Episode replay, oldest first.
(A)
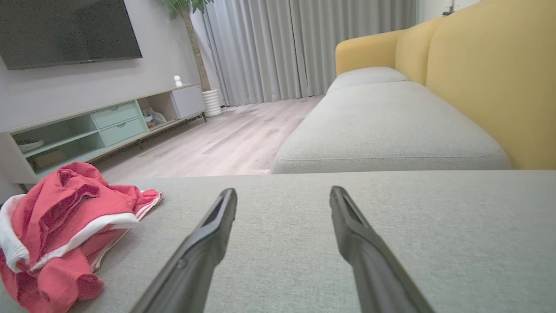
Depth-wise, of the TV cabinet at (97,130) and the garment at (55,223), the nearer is the garment.
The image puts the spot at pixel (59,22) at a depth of one hundred eighty-two centimetres.
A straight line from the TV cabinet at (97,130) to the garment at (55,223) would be one hundred ninety-eight centimetres long.
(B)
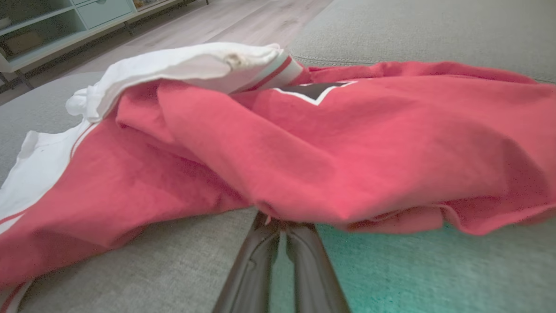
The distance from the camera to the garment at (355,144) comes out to ten centimetres.
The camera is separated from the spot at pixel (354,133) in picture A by sixty-three centimetres.
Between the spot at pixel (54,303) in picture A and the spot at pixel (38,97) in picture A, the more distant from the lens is the spot at pixel (38,97) in picture A.
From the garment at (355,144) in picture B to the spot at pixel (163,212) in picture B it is nine centimetres.
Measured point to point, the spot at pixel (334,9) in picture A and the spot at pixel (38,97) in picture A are three hundred twenty-six centimetres apart.
